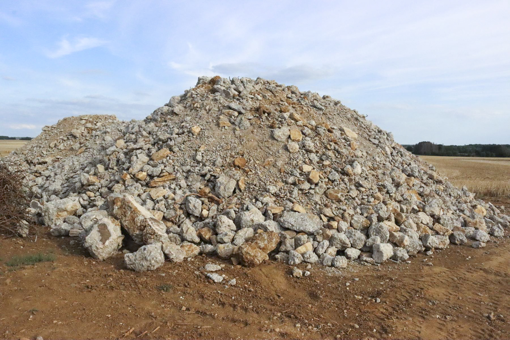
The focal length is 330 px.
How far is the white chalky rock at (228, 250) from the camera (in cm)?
616.8
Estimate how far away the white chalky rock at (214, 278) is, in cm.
541.0
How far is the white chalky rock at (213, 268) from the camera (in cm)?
572.3
